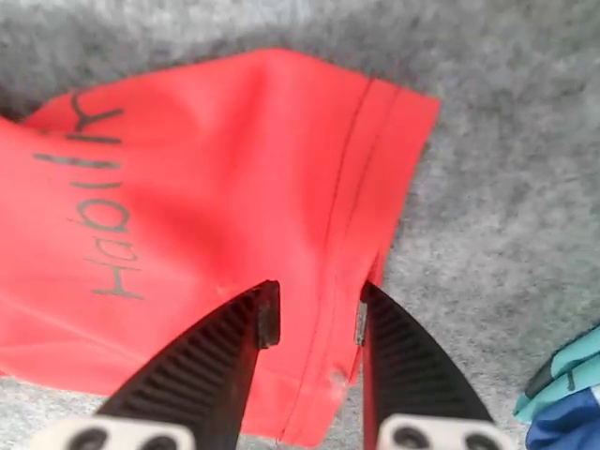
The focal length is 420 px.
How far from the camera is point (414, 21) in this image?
98 mm

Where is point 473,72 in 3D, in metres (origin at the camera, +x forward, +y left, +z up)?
(0.104, -0.040, 0.037)

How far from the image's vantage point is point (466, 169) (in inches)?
4.72

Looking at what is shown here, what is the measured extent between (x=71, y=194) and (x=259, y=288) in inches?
2.16

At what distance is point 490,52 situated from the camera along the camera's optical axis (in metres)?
0.10

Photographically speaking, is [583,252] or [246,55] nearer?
[246,55]

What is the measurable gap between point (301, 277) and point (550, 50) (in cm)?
9.0

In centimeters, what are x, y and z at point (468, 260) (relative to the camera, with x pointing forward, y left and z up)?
(14.0, -5.3, -1.1)

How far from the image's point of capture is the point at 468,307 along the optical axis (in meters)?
0.15

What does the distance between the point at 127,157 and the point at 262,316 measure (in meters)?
0.05

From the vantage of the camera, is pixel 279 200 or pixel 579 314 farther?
pixel 579 314

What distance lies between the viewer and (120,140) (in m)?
0.10

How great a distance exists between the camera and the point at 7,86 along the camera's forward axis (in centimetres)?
11.4

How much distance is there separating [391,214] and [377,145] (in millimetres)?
21

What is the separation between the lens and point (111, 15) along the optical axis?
4.01 inches

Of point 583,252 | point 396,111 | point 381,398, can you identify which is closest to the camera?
point 381,398

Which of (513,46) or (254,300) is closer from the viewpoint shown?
(513,46)

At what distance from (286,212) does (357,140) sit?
0.092ft

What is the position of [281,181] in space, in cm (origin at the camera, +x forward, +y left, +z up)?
(11.3, 0.7, 1.2)

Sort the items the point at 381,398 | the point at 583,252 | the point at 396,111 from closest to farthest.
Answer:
the point at 381,398 → the point at 396,111 → the point at 583,252

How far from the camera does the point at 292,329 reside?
15.0 centimetres

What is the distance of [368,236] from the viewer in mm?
124

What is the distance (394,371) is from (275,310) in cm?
4.1
